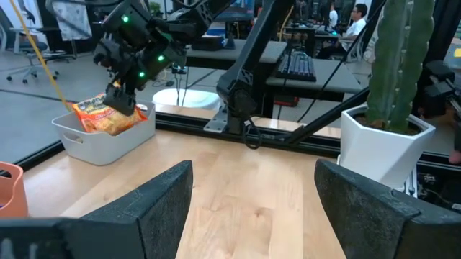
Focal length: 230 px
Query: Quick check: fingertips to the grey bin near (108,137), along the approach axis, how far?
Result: 13.6 in
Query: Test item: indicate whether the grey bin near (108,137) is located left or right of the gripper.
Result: left
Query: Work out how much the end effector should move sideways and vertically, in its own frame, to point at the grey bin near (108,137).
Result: left: 10.4 in and down: 4.6 in
